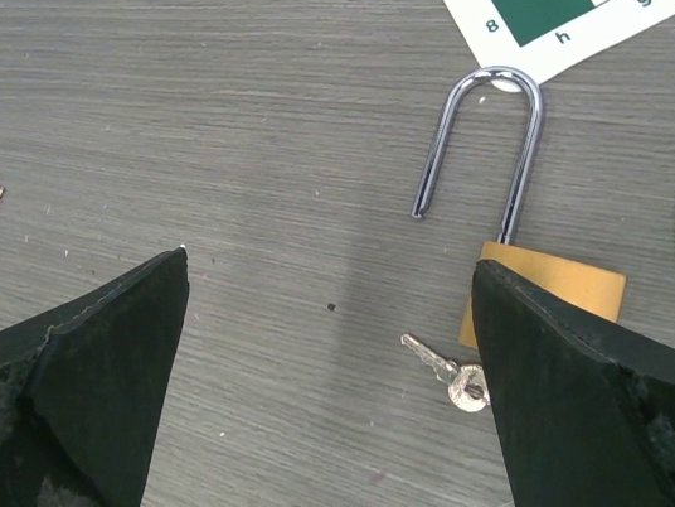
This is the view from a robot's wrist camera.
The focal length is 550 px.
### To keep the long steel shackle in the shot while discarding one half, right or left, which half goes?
Left

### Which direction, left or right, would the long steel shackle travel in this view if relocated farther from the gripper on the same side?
Right

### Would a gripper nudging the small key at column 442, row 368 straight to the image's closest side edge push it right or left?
Right

